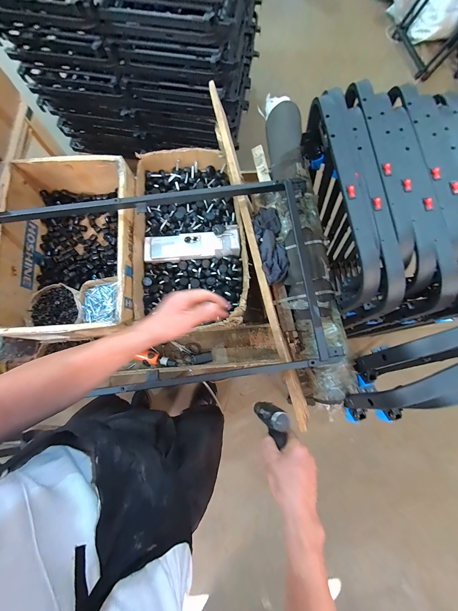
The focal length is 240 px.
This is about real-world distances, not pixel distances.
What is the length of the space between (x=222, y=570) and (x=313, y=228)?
169.0 cm

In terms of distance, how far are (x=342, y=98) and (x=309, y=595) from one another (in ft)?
2.832

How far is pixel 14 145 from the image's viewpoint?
0.968m

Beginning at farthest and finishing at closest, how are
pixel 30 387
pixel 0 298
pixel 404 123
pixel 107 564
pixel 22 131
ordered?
pixel 22 131 > pixel 0 298 > pixel 404 123 > pixel 30 387 > pixel 107 564

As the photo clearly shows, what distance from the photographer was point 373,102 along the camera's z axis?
0.517 meters

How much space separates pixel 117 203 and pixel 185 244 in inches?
8.57

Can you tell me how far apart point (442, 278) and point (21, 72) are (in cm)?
186.1

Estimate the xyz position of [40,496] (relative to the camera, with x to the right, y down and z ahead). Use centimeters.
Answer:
(-20.3, 20.5, 25.5)

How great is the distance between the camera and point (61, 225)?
0.845m

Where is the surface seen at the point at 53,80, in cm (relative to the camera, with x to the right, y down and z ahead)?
(-85.0, -109.1, 114.9)

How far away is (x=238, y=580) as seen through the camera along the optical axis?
1320 mm

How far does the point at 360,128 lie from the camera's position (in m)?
0.501

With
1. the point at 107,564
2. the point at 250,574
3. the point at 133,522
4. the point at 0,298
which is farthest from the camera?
the point at 250,574

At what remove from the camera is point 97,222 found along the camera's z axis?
0.847 m

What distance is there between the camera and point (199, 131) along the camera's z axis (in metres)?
1.226

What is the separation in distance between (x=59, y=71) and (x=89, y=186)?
834 millimetres

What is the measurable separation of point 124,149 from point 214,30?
0.851 meters

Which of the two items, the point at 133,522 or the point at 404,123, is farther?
the point at 404,123

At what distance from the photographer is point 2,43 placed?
1.032 m

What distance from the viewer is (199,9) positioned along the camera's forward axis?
0.834 metres

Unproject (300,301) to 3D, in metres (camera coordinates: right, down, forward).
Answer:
(0.188, -0.010, 0.626)

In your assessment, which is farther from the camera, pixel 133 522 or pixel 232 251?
pixel 232 251

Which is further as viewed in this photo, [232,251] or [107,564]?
[232,251]
